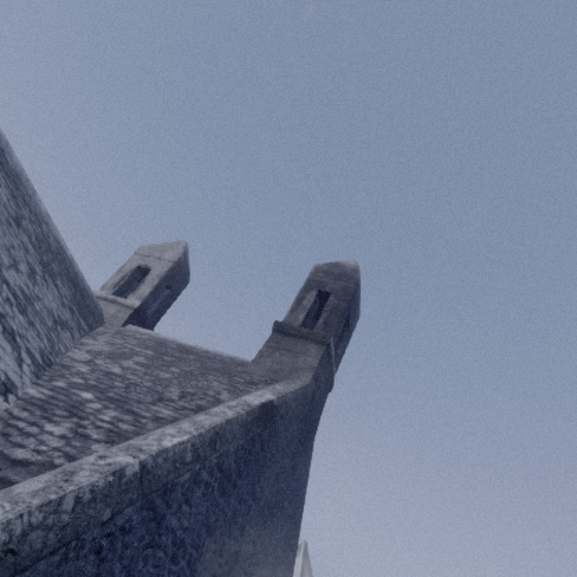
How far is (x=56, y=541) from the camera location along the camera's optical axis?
8.52 feet

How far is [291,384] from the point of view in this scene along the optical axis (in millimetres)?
8162

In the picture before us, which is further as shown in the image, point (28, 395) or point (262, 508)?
point (262, 508)

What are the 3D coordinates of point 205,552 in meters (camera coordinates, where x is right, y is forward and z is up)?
(-1.04, 5.29, -3.27)

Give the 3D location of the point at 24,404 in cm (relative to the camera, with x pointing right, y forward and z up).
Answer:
(-296, 460, -130)

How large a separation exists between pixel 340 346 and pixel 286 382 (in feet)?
10.5

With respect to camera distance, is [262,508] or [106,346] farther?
[106,346]

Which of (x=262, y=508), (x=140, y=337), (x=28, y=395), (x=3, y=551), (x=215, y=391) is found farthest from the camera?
(x=140, y=337)

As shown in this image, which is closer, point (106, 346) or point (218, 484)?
point (218, 484)

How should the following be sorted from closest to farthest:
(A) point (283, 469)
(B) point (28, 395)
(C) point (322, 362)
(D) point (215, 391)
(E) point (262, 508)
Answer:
(B) point (28, 395)
(D) point (215, 391)
(E) point (262, 508)
(A) point (283, 469)
(C) point (322, 362)

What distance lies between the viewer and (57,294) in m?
7.88

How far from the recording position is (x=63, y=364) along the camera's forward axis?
647 centimetres

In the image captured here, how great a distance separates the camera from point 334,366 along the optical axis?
35.6 ft

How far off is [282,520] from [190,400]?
13.6 ft

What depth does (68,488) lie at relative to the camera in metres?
2.79

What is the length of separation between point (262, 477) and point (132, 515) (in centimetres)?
384

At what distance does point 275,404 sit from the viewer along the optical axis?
269 inches

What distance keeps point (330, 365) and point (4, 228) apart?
6.92 m

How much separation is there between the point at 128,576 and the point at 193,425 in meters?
1.49

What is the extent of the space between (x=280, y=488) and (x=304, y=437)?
3.87ft

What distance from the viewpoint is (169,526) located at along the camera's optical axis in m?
4.13

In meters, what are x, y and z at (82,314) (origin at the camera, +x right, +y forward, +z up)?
(-4.56, 9.27, -0.58)

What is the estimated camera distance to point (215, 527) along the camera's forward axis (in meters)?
5.41
